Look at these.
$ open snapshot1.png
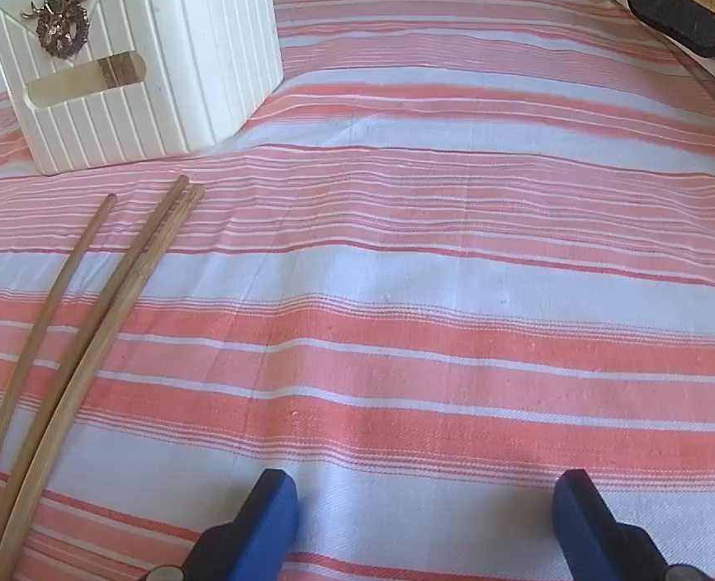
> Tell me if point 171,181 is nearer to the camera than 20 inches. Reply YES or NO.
YES
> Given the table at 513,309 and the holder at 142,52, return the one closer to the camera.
the table
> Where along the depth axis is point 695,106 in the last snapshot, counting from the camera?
10.9 inches
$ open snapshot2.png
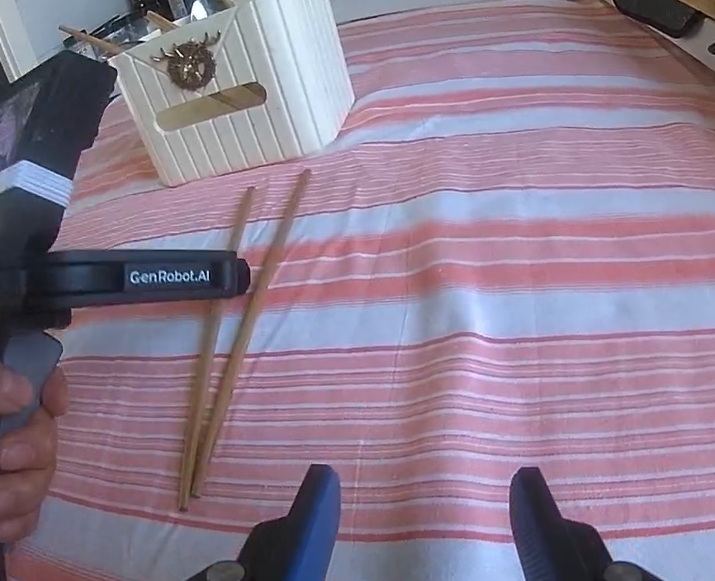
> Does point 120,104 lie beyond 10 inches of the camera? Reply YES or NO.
YES
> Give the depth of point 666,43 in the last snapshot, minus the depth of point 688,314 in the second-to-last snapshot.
11.3 inches
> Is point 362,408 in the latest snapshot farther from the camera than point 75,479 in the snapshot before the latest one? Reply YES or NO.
YES
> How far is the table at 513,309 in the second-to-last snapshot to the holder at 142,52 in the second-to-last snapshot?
8.5 inches
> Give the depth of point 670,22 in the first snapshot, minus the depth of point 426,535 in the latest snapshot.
8.7 inches
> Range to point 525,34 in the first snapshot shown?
14.9 inches
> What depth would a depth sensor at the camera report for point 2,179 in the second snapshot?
5.3 inches
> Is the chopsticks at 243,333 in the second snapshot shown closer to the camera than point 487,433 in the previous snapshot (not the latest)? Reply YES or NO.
NO
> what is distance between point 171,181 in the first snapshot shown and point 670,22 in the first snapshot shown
17.2 inches
